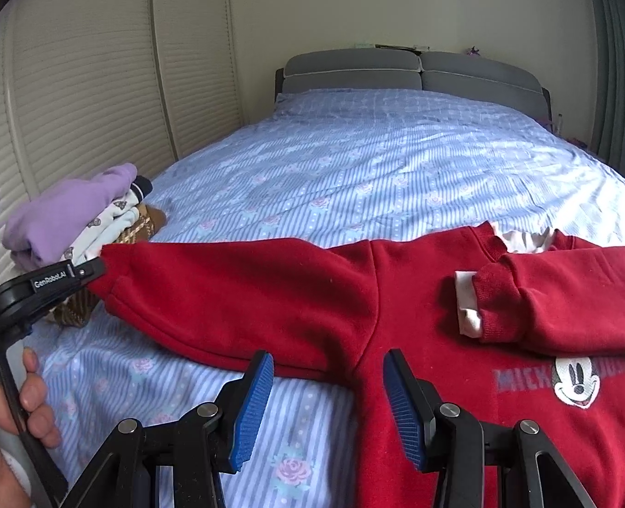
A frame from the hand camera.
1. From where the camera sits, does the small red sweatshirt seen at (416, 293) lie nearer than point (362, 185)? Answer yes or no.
Yes.
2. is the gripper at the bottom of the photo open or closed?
it's open, with a wide gap between its two jaws.
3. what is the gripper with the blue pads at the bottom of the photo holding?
it isn't holding anything between its jaws.
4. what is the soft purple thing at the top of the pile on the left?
it's a piece of folded purple clothing or fabric.
